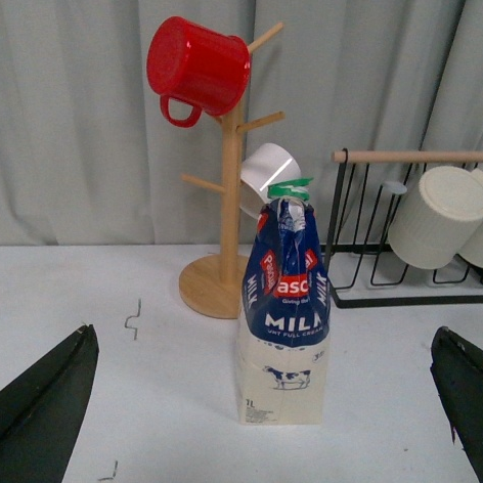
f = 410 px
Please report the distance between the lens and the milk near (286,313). About 27.8 centimeters
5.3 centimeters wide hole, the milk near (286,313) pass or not No
